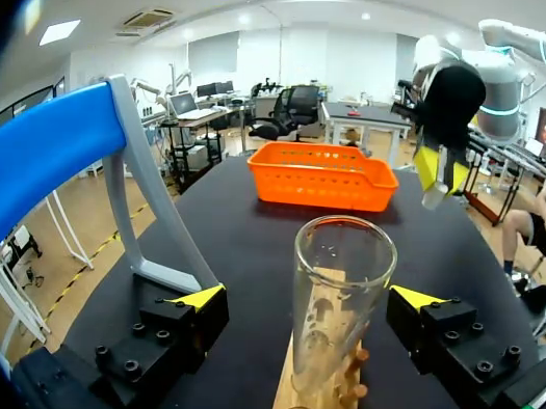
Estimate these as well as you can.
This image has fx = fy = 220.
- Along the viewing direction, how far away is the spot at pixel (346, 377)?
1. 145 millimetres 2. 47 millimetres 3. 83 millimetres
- 1.
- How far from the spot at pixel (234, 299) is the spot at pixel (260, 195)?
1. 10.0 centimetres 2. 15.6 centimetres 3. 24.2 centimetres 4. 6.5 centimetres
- 3.
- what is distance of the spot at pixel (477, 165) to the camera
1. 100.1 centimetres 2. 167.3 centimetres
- 2.
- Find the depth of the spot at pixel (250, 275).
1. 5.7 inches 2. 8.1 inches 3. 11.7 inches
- 3.
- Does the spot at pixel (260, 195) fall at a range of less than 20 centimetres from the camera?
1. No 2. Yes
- 1.
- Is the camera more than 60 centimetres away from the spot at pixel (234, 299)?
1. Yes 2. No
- 2.
